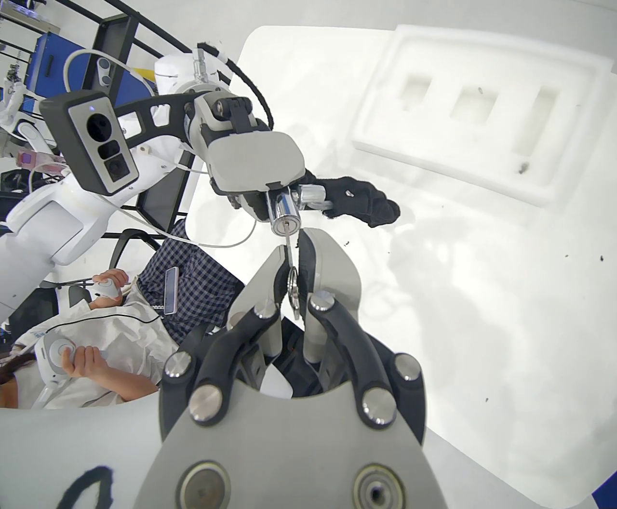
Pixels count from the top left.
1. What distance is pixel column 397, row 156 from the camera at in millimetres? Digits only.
381
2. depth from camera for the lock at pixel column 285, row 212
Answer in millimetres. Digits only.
138
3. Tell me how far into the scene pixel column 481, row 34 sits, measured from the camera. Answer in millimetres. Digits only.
300
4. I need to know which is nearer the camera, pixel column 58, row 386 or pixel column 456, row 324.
pixel column 456, row 324
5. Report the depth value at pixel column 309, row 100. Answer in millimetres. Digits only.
486
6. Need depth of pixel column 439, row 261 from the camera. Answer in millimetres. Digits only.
372
